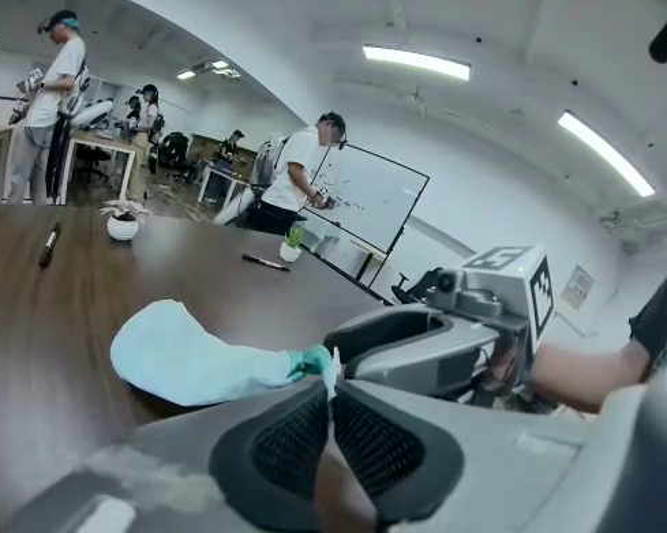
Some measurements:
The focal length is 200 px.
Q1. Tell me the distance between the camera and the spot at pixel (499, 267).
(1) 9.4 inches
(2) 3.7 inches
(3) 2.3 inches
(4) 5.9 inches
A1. 4

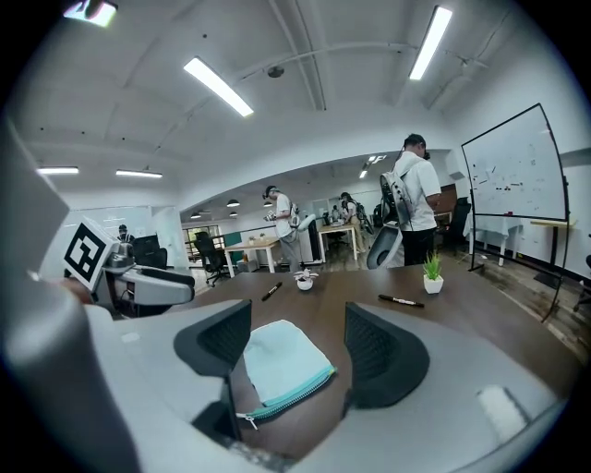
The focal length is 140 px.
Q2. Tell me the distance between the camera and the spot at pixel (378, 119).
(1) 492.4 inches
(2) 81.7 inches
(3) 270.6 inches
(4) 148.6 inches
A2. 2

